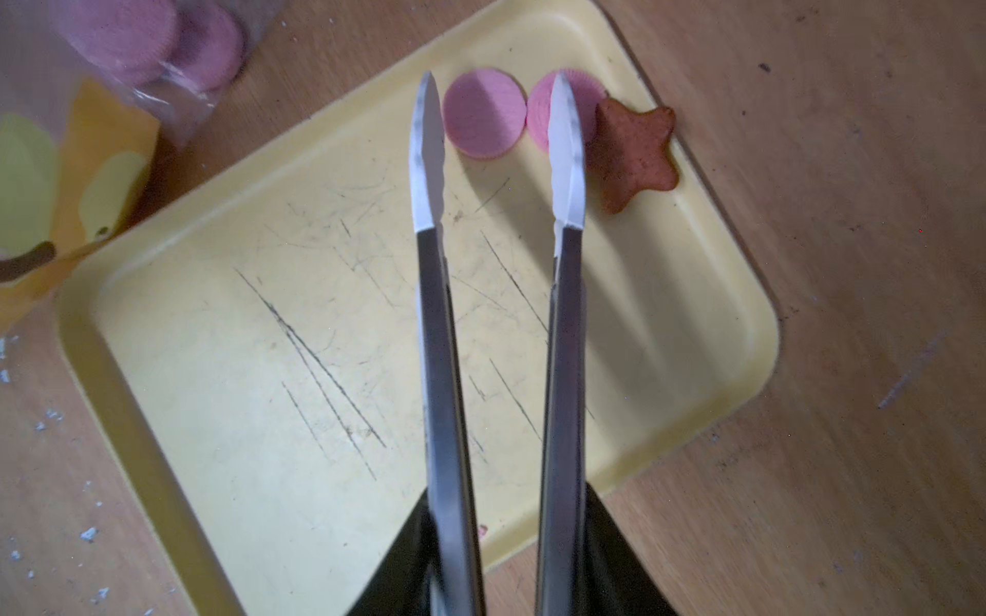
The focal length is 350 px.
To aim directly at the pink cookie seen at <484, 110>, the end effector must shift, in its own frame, up.
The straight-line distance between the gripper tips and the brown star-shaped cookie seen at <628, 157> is 0.150 m.
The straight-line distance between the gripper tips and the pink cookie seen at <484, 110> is 0.167 m.
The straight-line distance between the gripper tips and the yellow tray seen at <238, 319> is 0.165 m.
